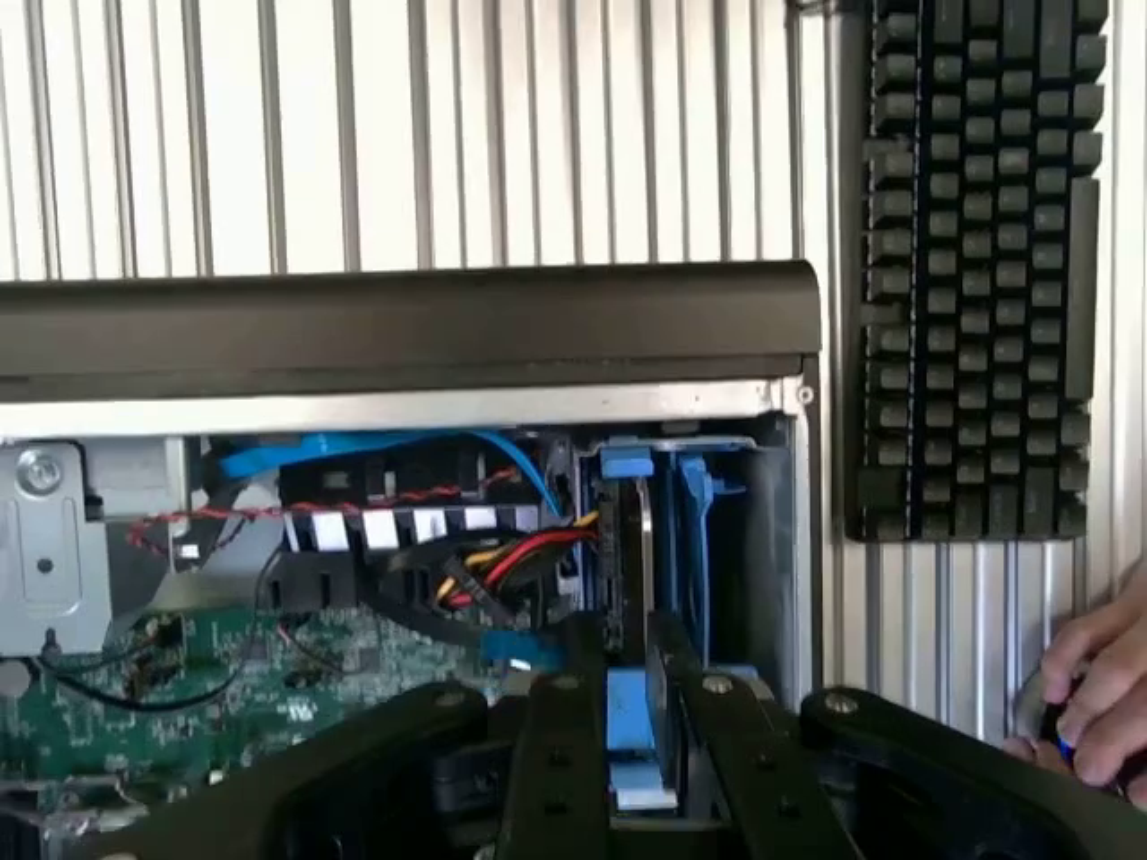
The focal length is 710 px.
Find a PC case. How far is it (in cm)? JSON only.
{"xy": [414, 330], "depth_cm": 21.2}
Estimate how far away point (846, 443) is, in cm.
38.4
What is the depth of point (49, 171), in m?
0.375
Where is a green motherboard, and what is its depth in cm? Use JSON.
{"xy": [181, 688], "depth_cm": 37.0}
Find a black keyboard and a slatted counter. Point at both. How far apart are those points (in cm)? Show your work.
Black keyboard: pixel (977, 269), depth: about 35.9 cm
Slatted counter: pixel (414, 126), depth: about 38.0 cm
Offset in the image plane: about 30.5 cm
Depth offset = 38.0 - 35.9 = 2.1 cm
Total distance = sqrt(offset in the image plane^2 + depth offset^2) = sqrt(30.5^2 + 2.1^2) = 30.6 cm
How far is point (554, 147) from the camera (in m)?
0.383
